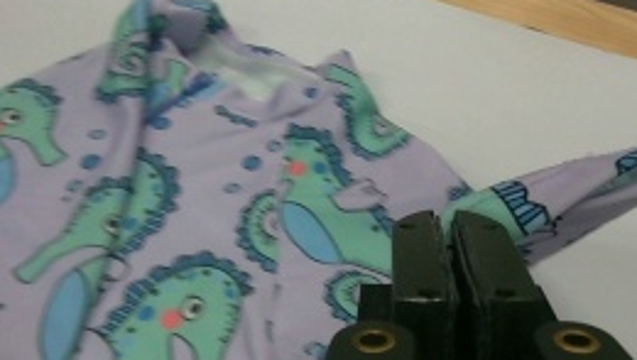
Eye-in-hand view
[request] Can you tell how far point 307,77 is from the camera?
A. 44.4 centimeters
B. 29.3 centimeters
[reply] B
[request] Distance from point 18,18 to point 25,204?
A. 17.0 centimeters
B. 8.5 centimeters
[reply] A
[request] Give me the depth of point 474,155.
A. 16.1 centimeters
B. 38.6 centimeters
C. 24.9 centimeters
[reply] C
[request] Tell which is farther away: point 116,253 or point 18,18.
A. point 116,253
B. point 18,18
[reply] B
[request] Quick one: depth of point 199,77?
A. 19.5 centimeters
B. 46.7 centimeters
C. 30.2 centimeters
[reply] C
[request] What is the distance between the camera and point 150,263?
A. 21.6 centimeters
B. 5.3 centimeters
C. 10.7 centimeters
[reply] A
